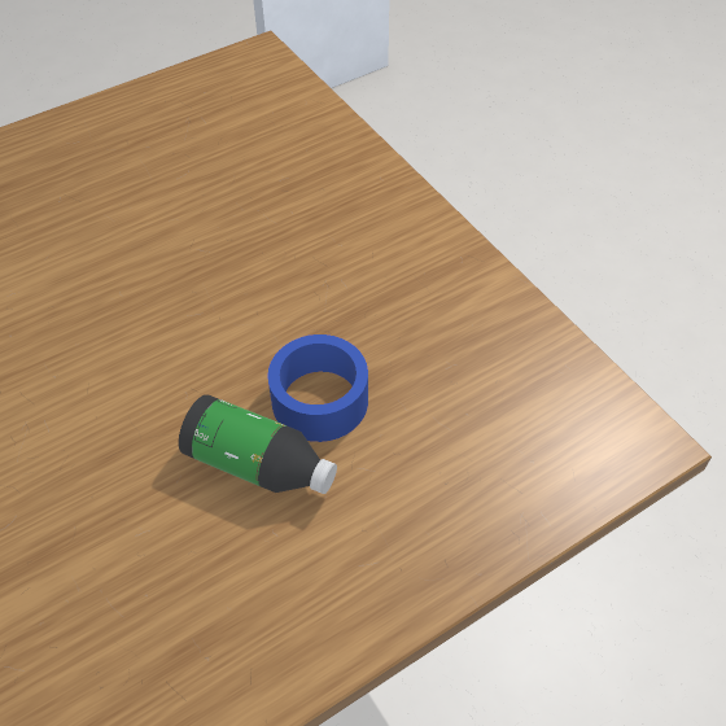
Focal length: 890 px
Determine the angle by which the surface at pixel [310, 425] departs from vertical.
0°

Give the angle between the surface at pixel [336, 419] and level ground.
90°

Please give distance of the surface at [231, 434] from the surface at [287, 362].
112mm

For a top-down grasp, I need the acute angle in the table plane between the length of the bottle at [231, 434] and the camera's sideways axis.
25°

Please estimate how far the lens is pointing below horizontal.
53°

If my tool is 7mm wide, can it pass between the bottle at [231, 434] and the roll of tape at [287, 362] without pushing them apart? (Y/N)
Y

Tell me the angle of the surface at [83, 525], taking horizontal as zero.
0°

